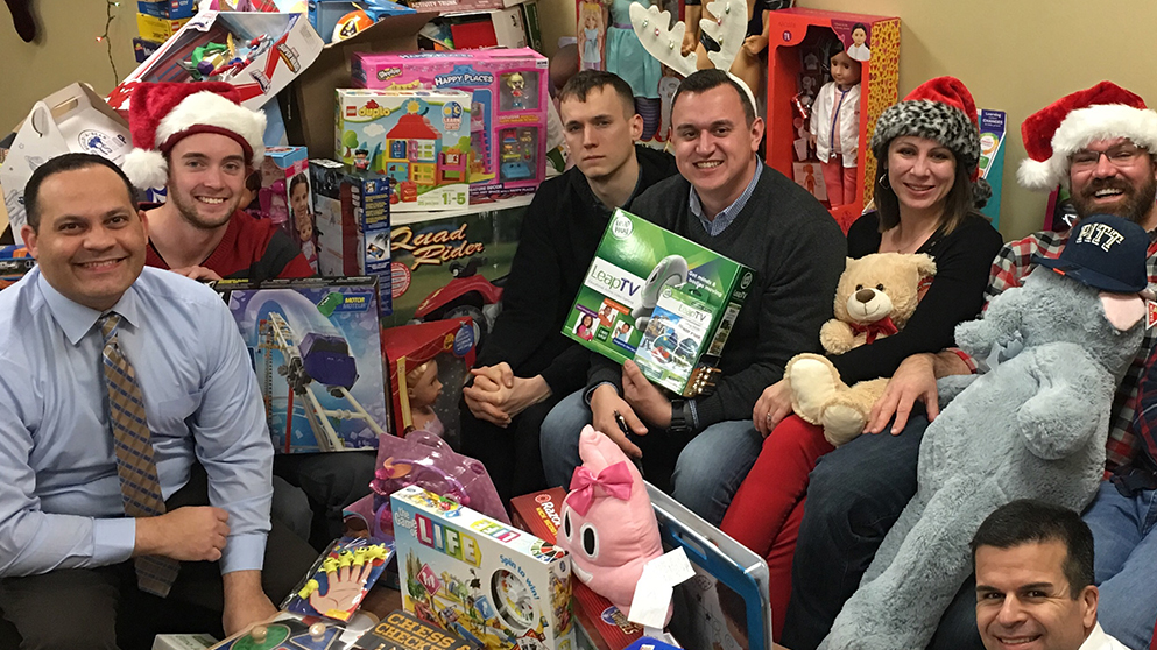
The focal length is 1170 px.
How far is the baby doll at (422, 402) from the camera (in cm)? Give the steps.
Edges: (432, 358), (435, 434)
Real size ≈ 21.2 cm
Apparent size = √((435 - 432)² + (434 - 358)²) = 76 px
Depth = focal length · real size / apparent size = 1170 · 21.2 / 76 = 326.4 cm
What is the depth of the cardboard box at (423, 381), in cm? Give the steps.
Edges: (444, 320), (444, 438)
Real size ≈ 33.1 cm
Apparent size = 438 - 320 = 118 px
Depth = focal length · real size / apparent size = 1170 · 33.1 / 118 = 328.2 cm
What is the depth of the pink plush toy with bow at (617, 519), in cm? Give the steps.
Edges: (585, 426), (628, 612)
Real size ≈ 30.1 cm
Apparent size = √((628 - 585)² + (612 - 426)²) = 191 px
Depth = focal length · real size / apparent size = 1170 · 30.1 / 191 = 184.4 cm
